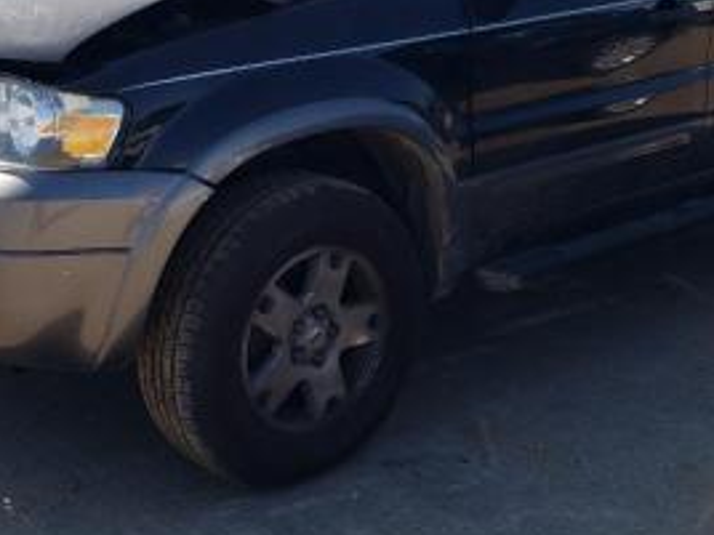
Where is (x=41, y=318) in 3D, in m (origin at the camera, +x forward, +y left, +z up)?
(3.15, 0.73, -0.12)

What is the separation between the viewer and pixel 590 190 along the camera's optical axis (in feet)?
14.2

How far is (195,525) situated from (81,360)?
1.82 feet

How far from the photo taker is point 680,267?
5.61m

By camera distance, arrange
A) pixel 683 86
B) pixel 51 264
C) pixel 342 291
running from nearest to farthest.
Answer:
pixel 51 264
pixel 342 291
pixel 683 86

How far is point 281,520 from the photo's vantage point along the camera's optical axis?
3526mm

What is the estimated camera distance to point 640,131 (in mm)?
4446

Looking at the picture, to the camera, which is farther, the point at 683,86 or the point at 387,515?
the point at 683,86

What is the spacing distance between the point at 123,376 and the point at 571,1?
6.04 feet

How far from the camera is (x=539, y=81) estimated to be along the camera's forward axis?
404cm

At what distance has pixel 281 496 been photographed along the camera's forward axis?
3.64 metres

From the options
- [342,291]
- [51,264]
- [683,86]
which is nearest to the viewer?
[51,264]

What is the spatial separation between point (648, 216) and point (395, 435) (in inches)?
49.4

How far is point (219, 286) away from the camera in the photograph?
3298 mm

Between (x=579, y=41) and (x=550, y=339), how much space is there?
1145 millimetres

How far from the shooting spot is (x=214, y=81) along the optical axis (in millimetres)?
3264

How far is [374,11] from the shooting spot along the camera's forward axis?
3596 mm

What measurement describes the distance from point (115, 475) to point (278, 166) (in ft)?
3.14

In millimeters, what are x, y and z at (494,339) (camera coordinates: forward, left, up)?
(4773, -476, -246)

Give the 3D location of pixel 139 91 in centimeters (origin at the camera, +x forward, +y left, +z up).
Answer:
(315, 51, 41)

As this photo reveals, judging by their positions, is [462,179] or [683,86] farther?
[683,86]

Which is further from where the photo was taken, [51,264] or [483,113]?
[483,113]

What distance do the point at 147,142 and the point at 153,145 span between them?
14 mm
